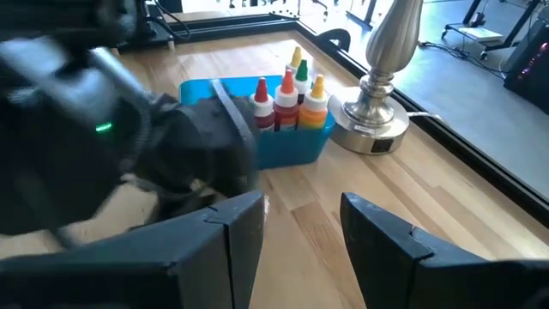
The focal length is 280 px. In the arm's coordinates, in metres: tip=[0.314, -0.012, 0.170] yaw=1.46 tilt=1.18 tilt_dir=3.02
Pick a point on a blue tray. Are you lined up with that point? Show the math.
Blue tray: pixel (300, 142)
Spot straight below the gripper: below the picture
Gap right in the picture ≈ 0.017 m
Gap up in the picture ≈ 0.194 m
Picture right, in the arm's axes = (cos(yaw), sin(yaw)) = (cos(1.46), sin(1.46)) = (0.111, 0.994)
Picture up, in the arm's axes = (-sin(yaw), cos(yaw)) = (-0.994, 0.111)
Move = gap right × picture right + gap up × picture up = 0.017 × (0.111, 0.994) + 0.194 × (-0.994, 0.111) = (-0.191, 0.038) m
Target = tip + move = (0.314, -0.012) + (-0.191, 0.038) = (0.123, 0.026) m
Distance to move = √((-0.191)² + 0.038²) = 0.195 m
Lined up (within 0.02 m)? 0.195 ≥ 0.02, so no
